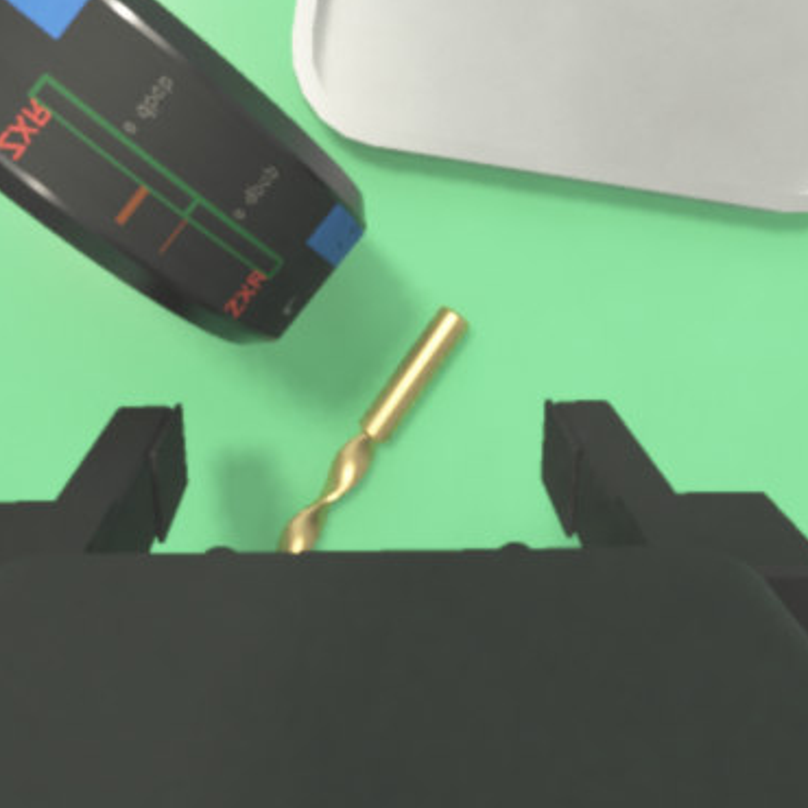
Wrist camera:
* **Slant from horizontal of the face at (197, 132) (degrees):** 20
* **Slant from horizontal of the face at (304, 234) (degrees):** 53
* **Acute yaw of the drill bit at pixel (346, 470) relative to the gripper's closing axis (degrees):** 54
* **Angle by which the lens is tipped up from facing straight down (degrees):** 13
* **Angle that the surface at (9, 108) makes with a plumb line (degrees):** 81
